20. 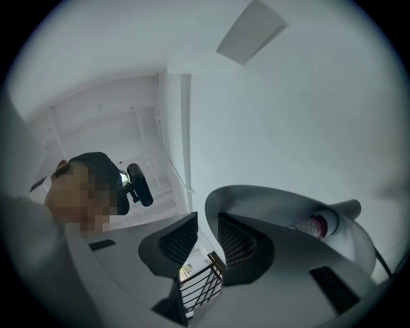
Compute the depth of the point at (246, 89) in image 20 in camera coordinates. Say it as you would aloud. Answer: Twenty-nine centimetres
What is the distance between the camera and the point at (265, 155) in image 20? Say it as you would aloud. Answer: Thirty-two centimetres
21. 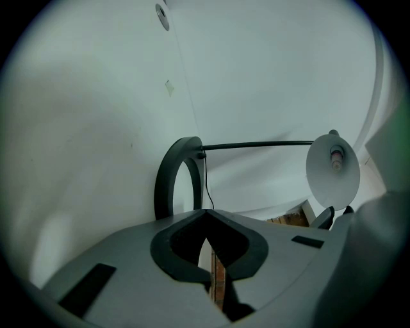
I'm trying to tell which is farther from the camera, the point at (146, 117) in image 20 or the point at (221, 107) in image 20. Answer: The point at (146, 117) in image 20
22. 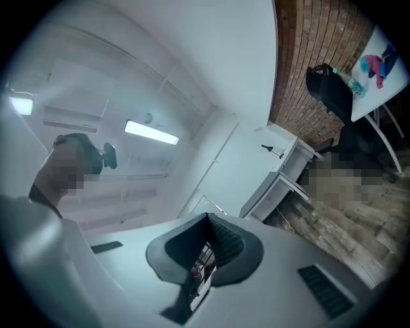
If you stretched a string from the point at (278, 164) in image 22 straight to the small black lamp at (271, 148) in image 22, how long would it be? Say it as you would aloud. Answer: Thirty-seven centimetres
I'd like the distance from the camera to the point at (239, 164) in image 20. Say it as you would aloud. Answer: Forty-three centimetres
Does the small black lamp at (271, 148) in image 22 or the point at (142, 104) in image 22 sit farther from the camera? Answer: The small black lamp at (271, 148) in image 22
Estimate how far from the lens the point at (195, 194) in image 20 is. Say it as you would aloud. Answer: One hundred fifteen centimetres
